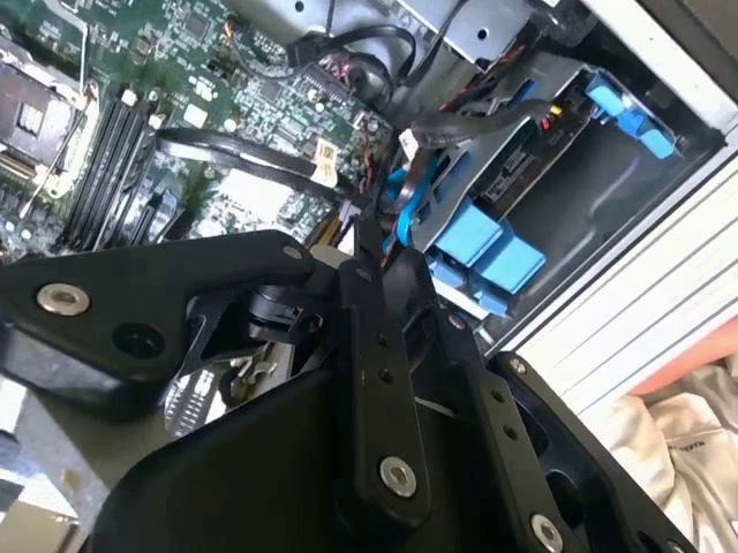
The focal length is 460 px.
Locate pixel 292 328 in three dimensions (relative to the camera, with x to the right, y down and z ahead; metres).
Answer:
(-0.018, 0.013, 0.107)

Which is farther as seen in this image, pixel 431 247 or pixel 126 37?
pixel 126 37

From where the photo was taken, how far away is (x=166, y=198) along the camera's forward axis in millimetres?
349

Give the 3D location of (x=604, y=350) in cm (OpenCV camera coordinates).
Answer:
(24.5, 7.8, 46.7)

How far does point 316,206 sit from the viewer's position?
357 millimetres

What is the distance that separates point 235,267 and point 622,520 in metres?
0.086

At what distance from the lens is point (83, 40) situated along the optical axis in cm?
27.3

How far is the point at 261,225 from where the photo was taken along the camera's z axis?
36.5 centimetres

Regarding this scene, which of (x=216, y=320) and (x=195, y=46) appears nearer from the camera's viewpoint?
(x=216, y=320)

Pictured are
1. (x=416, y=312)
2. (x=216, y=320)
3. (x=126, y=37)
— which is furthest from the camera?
(x=126, y=37)

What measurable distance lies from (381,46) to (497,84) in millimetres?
98

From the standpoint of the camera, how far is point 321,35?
0.988 ft

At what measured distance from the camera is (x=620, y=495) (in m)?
0.084

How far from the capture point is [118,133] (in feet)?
1.044

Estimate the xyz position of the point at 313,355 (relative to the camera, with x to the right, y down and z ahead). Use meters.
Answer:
(-0.013, 0.019, 0.108)

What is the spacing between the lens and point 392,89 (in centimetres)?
31.2

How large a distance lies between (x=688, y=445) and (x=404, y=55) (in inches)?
24.76

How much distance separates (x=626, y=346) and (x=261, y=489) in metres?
0.493

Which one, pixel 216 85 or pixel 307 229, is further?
pixel 307 229

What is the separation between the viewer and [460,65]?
31.4cm

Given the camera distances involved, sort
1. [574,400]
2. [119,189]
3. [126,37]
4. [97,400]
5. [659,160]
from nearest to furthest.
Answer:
[97,400] → [659,160] → [126,37] → [119,189] → [574,400]

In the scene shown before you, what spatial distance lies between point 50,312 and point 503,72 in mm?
242

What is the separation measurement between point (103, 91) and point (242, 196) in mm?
115
